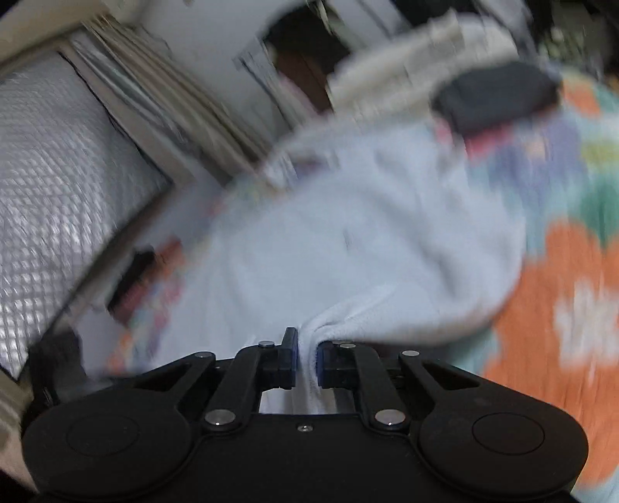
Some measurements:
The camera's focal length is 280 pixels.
depth check: point column 382, row 206 vs point column 347, row 73, which is farther
=> Point column 347, row 73.
Looking at this photo, what's the depth of point column 236, row 136? A rough figure will do.
=> 161 centimetres.
What is the depth value of point column 106, row 157? A rough figure will do.
=> 121 centimetres.
Is it the case that point column 253, row 43 is closer to the camera than point column 84, row 121? True or false?
=> False.
Estimate depth: point column 132, row 276. A rough figure will do.
=> 104 centimetres.
